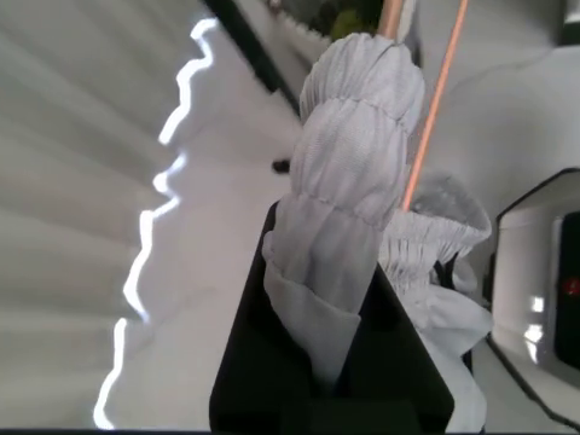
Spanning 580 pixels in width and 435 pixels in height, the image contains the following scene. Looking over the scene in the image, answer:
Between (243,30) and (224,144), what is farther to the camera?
(224,144)

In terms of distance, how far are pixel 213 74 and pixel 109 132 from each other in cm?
51.2

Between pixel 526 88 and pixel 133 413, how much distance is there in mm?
1504

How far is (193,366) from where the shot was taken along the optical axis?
1.192 m

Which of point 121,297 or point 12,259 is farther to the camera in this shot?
point 121,297

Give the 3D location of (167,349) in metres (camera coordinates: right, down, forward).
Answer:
(-0.394, 0.425, 1.242)

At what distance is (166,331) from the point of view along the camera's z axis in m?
1.263

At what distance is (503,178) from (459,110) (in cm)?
23.5

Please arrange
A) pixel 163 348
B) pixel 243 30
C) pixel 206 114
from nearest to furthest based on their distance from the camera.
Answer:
1. pixel 243 30
2. pixel 163 348
3. pixel 206 114

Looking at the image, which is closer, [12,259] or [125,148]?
[12,259]

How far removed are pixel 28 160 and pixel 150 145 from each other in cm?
42.4

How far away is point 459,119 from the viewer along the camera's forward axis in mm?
1134

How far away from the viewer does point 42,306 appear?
1.037m

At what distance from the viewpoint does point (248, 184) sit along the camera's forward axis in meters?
1.312

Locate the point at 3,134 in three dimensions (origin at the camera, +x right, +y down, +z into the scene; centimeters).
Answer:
(-69.2, -20.0, 91.0)

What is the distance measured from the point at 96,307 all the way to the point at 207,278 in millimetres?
351

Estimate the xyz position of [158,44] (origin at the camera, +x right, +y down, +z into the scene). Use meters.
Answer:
(-0.457, -0.604, 1.347)

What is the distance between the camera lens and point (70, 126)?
1070mm

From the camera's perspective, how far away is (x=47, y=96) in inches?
39.32

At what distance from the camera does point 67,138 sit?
1064 mm

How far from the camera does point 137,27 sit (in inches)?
49.22

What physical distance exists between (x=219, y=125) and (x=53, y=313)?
81.6 centimetres

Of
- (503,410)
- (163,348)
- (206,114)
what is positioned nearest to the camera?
(503,410)
